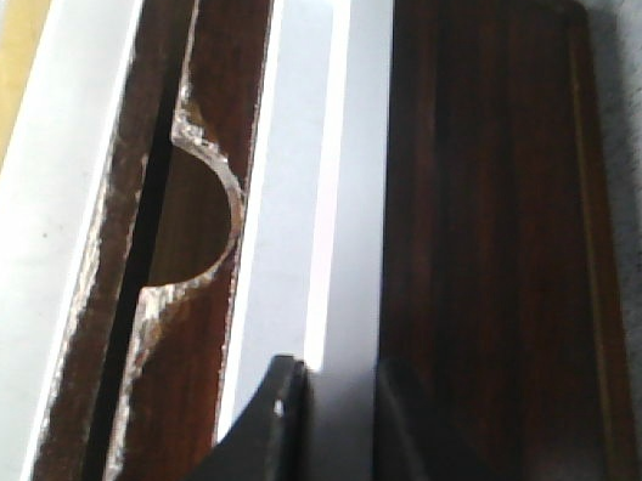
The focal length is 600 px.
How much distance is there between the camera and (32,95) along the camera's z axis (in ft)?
0.645

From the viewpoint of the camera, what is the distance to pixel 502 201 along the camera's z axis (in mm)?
241

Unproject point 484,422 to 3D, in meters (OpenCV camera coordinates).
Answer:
(0.057, 0.063, 0.208)

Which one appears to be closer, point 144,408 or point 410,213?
point 144,408

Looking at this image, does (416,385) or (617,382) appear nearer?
(416,385)

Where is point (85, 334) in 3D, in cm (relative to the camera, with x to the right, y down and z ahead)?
(-6.6, 2.7, 17.4)

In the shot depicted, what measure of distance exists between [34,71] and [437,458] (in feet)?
0.601

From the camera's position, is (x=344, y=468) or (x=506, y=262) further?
(x=506, y=262)

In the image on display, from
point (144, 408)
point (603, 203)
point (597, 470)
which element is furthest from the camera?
point (603, 203)

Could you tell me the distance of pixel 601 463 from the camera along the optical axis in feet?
0.719

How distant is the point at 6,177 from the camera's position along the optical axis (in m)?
0.186

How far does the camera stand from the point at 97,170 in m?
0.197

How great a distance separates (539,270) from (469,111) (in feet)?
0.235

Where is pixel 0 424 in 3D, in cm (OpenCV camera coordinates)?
(-8.6, 4.9, 16.7)

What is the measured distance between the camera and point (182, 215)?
7.63 inches

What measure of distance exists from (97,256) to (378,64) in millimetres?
106

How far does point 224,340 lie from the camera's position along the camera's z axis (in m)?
0.155

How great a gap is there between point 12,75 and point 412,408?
182 mm

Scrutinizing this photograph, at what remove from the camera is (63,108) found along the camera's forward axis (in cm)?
19.9

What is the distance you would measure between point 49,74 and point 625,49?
24.4 centimetres

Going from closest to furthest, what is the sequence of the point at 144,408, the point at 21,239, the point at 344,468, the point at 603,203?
1. the point at 344,468
2. the point at 144,408
3. the point at 21,239
4. the point at 603,203

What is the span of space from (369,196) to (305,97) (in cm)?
5.9

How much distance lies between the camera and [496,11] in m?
0.276
